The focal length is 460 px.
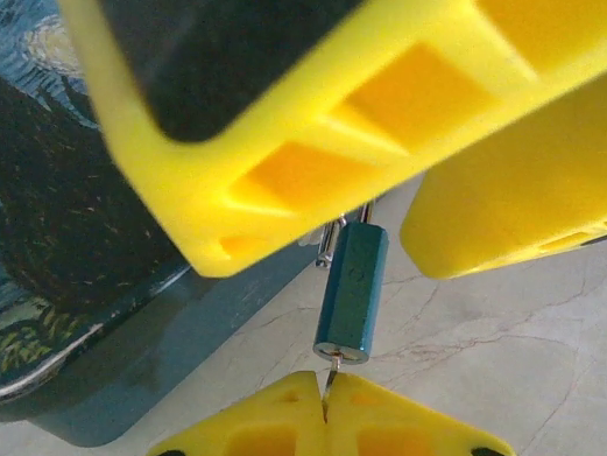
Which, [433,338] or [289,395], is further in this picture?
[433,338]

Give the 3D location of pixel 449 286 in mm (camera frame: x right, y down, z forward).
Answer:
(62, 25, 192)

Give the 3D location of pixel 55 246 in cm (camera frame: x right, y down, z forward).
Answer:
(-4.9, 0.4, 9.1)

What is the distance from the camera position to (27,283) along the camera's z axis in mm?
87

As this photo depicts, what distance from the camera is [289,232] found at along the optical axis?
46 millimetres

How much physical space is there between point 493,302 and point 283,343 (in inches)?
3.67

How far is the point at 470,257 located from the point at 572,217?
0.070 feet

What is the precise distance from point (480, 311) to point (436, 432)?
0.134 metres

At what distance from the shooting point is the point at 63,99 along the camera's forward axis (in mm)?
107

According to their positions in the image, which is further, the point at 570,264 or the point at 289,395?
the point at 570,264

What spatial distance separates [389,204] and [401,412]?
0.462 feet

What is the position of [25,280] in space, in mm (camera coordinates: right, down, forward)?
(-52, 10, 87)

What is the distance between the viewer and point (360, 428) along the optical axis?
0.070 meters

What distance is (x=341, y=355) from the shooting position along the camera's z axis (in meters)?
0.088

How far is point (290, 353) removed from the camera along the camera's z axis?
6.47 inches

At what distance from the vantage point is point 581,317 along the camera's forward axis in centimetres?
19.9

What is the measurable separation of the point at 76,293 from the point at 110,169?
29 millimetres

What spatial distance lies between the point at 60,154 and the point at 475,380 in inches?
6.27

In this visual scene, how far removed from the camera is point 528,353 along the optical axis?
184mm

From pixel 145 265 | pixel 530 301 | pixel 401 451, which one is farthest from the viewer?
pixel 530 301

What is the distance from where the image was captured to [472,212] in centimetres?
9.6

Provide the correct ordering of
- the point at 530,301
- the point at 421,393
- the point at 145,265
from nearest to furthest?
the point at 145,265
the point at 421,393
the point at 530,301
